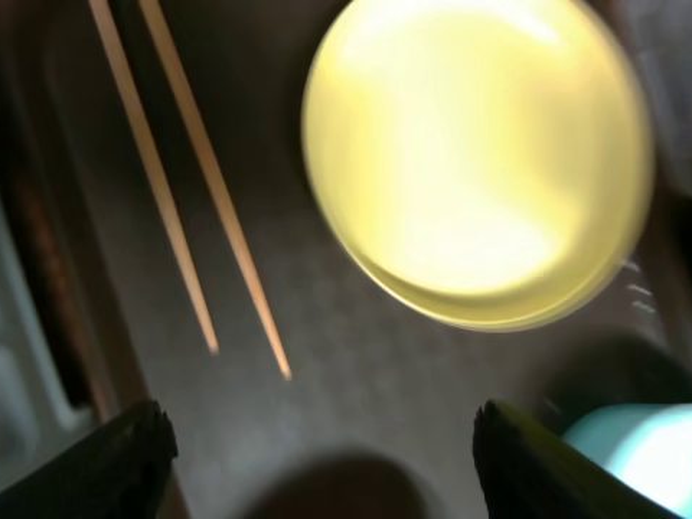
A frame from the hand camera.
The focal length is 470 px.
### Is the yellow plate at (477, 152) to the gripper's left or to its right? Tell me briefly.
Should be right.

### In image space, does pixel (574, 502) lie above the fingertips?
No.

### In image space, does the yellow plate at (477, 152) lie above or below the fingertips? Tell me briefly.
In the photo, the yellow plate at (477, 152) is above the fingertips.

